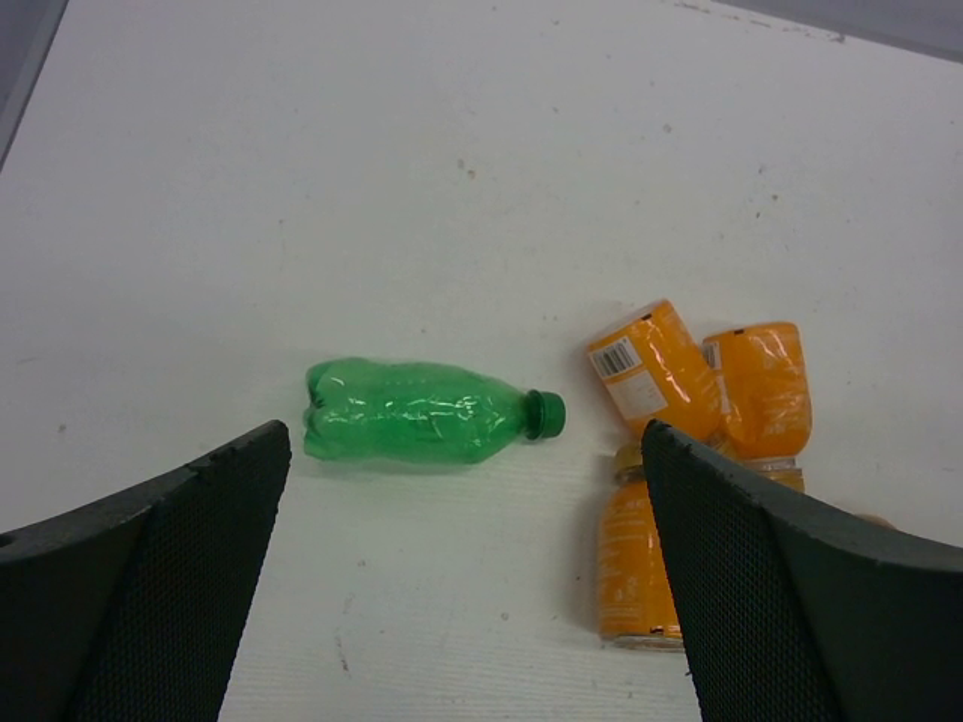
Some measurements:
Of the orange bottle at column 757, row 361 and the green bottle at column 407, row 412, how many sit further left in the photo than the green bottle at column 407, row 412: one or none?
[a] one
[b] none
[b] none
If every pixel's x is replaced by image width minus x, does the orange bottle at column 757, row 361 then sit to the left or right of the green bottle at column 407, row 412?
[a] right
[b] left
[b] left
